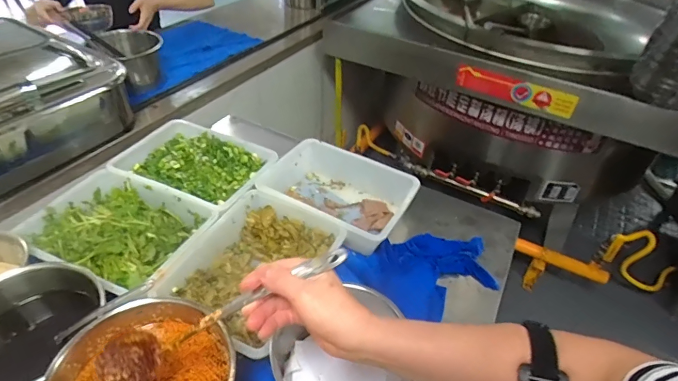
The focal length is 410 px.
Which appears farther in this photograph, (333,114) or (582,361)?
(333,114)

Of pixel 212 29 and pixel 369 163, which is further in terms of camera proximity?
pixel 212 29

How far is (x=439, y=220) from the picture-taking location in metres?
0.87

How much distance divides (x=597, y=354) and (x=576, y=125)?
3.819 ft

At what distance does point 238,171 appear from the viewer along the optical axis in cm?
84.9

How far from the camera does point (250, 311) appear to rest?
1.250 ft

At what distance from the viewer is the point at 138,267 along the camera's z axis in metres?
0.66

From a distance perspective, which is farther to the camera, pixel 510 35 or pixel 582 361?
pixel 510 35

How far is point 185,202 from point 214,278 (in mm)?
151

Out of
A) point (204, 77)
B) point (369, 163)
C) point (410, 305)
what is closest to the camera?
point (410, 305)

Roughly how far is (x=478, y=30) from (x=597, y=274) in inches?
44.17

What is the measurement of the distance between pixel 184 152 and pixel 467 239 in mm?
613

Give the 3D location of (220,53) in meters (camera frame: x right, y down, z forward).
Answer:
(-0.386, -0.445, 1.346)

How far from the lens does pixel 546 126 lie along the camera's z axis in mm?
1327

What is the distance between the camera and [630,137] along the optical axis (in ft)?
4.09

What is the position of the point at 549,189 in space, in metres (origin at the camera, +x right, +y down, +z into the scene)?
(0.802, -0.003, 1.568)

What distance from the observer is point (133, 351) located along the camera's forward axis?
17.28 inches

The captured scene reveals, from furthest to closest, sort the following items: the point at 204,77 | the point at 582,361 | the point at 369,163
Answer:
the point at 204,77 > the point at 369,163 > the point at 582,361

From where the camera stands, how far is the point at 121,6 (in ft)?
4.98

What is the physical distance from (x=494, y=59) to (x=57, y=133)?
1.23 m

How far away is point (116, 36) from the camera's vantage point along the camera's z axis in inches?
43.48

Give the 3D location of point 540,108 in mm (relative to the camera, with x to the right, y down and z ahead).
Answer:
(618, -252, 1262)

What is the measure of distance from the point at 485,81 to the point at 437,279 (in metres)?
0.84
